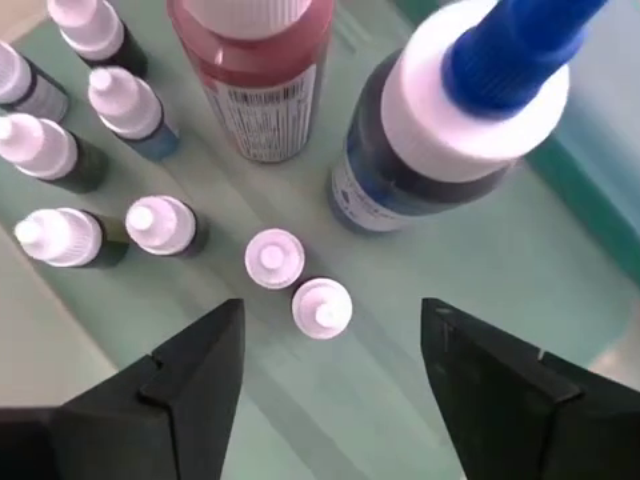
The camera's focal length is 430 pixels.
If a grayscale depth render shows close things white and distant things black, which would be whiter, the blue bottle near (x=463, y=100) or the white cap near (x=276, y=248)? The blue bottle
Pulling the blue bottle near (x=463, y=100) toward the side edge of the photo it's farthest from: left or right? Left
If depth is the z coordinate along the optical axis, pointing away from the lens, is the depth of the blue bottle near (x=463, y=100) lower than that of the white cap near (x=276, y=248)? Yes
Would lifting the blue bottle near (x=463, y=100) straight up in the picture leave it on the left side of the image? No
